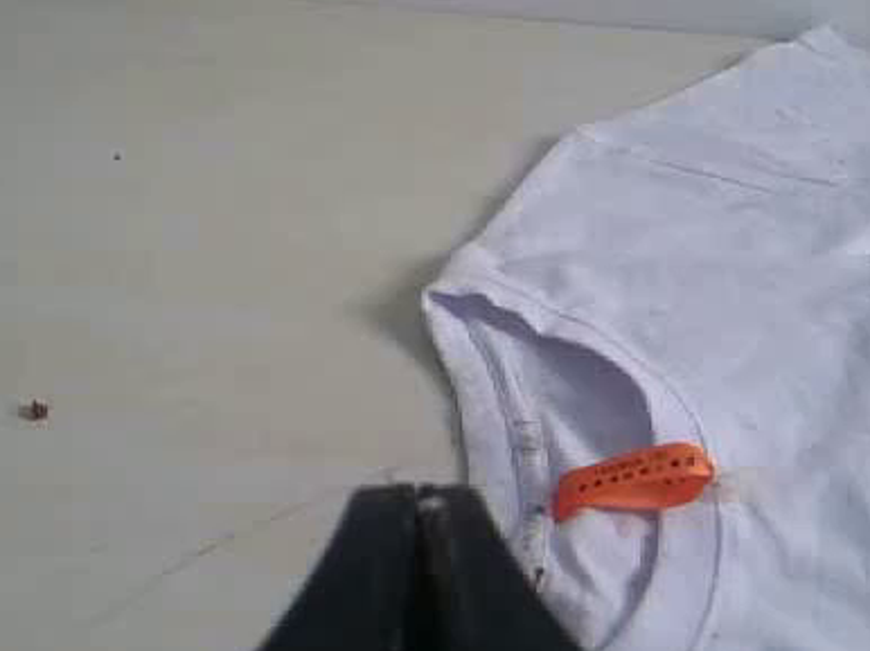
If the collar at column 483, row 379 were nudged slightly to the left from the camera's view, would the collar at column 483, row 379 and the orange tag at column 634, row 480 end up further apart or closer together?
further apart
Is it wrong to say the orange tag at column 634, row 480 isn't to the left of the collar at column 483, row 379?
no
